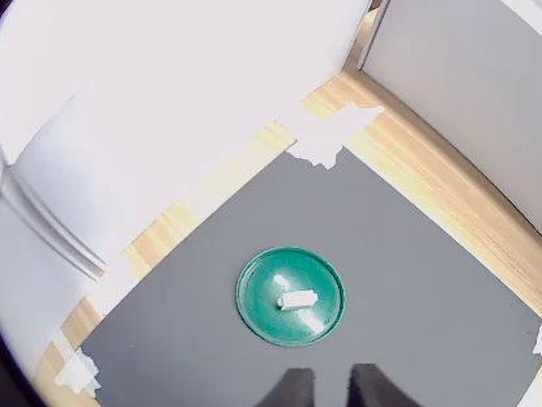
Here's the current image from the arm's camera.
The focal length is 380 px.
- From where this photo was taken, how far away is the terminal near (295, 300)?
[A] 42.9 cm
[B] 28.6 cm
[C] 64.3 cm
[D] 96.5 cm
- B
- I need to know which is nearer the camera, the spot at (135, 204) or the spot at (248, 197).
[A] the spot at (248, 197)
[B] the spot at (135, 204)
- B
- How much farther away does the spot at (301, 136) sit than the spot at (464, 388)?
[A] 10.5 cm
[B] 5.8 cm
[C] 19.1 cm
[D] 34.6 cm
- A
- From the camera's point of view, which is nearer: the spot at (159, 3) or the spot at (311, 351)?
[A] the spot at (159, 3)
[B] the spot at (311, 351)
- A
